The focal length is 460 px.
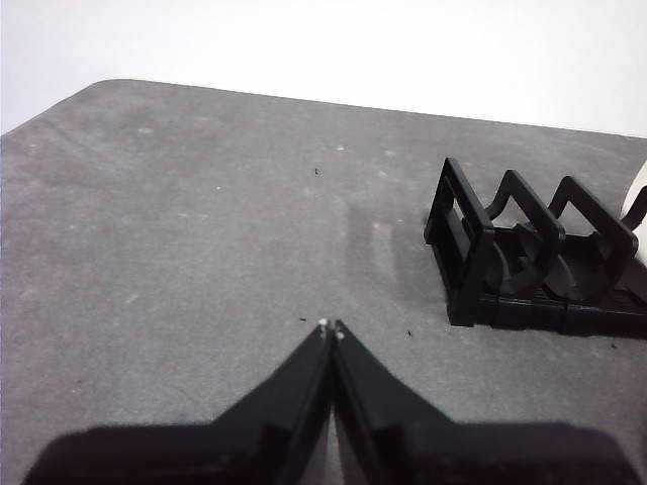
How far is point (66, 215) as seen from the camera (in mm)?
375

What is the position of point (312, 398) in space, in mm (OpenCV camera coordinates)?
(-4, 31, 91)

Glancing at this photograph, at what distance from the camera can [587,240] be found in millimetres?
405

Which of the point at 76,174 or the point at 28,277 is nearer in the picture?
the point at 28,277

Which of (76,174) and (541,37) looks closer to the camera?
(76,174)

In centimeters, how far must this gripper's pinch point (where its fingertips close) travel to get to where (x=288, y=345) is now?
15.7

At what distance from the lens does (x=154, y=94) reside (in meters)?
0.67

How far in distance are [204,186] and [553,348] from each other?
12.94 inches

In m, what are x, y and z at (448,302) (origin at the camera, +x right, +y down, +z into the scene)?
(0.086, 0.044, 0.339)

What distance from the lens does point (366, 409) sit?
82 millimetres

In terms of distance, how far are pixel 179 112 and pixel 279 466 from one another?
0.62 metres

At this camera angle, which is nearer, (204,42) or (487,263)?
(487,263)

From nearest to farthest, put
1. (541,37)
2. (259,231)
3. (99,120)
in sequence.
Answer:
(259,231)
(99,120)
(541,37)

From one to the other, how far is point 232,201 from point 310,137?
0.664 feet

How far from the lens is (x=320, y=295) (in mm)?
328

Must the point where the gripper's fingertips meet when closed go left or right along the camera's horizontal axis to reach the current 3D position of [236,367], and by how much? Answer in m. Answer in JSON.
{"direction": "left", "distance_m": 0.055}

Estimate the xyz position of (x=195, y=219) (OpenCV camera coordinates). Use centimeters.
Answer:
(-11.5, -2.0, 39.1)

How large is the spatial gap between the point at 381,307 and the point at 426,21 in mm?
528

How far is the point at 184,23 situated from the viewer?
26.99 inches

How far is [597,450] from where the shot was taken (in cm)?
5.3

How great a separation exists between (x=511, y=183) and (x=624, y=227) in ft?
0.29

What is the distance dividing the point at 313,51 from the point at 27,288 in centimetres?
54.8

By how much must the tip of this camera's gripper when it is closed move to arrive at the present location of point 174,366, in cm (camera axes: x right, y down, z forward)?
(-8.8, 4.3, 12.7)

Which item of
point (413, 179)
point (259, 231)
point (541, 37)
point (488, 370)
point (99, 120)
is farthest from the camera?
point (541, 37)

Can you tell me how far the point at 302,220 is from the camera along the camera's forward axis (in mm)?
413

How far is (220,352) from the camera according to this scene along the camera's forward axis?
0.27 m

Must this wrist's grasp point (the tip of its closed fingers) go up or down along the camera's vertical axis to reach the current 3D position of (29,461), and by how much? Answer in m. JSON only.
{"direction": "down", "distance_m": 0.071}
